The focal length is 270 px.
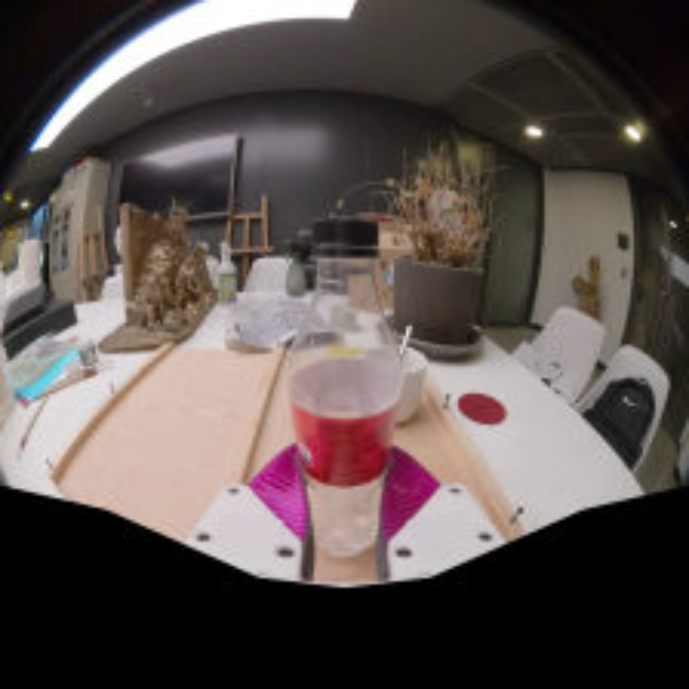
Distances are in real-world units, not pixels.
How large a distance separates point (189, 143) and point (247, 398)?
2927mm

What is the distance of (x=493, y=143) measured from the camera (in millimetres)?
2343

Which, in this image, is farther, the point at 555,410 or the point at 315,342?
the point at 555,410

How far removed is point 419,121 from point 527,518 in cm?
330.9

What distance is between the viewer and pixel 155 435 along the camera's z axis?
0.938ft

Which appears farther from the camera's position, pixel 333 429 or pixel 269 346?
pixel 269 346

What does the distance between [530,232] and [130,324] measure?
4.218 meters

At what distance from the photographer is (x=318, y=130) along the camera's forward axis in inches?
79.74

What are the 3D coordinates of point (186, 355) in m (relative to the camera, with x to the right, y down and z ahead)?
(-0.354, 0.027, 0.519)

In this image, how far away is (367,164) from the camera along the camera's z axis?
2236mm

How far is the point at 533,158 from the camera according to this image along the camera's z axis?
235.2 centimetres

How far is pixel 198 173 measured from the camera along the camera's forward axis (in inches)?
75.27

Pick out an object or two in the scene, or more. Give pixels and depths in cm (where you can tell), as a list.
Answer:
- white bowl [410,386]: 32.9 cm
- clear plastic bottle [346,432]
- white table [549,447]: 29.4 cm
- wooden board [186,416]: 33.6 cm
- brown woody ornament [167,284]: 59.7 cm
- potted dry plant [435,272]: 51.5 cm

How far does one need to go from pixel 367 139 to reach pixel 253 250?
1.615 metres

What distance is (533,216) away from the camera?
9.120 ft

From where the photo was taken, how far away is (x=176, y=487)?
21.9 cm

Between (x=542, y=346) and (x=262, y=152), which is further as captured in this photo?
(x=262, y=152)

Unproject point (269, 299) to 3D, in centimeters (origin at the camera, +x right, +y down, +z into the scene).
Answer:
(-27.1, -15.2, 91.2)
